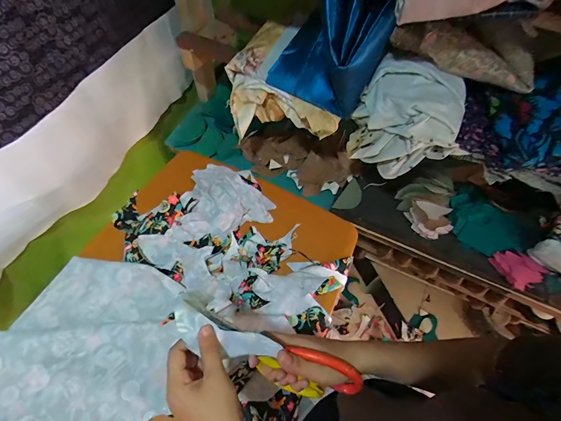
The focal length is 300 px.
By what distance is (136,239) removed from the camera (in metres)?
0.60

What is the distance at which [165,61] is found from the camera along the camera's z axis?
31.88 inches

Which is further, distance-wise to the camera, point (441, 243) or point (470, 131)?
point (441, 243)

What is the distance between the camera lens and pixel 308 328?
0.54m

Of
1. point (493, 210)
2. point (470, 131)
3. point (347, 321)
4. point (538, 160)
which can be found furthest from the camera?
point (347, 321)

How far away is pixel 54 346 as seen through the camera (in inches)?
19.56

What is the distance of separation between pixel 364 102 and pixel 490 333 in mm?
1099

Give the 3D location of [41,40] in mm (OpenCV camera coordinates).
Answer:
(-407, -289, 516)

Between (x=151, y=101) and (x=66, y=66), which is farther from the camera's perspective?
(x=151, y=101)

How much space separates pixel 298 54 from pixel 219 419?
1.941 feet

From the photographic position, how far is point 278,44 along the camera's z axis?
59.6 cm

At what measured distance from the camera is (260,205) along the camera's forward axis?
2.183 ft

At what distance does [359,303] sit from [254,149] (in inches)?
31.76

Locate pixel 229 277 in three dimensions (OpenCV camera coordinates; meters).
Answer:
(-0.096, 0.127, 0.575)

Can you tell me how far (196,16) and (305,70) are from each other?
0.36 meters

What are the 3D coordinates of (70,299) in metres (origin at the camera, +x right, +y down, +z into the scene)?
(-0.376, 0.160, 0.543)

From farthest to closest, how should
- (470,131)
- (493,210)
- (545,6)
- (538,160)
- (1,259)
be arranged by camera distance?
1. (493,210)
2. (1,259)
3. (470,131)
4. (538,160)
5. (545,6)

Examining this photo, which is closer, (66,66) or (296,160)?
(66,66)

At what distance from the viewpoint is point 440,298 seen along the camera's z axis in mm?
1241

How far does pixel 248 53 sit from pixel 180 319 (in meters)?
0.51

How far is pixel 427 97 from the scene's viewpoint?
51.0cm

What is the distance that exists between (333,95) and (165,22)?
1.640ft

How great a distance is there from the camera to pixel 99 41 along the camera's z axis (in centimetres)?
62.0
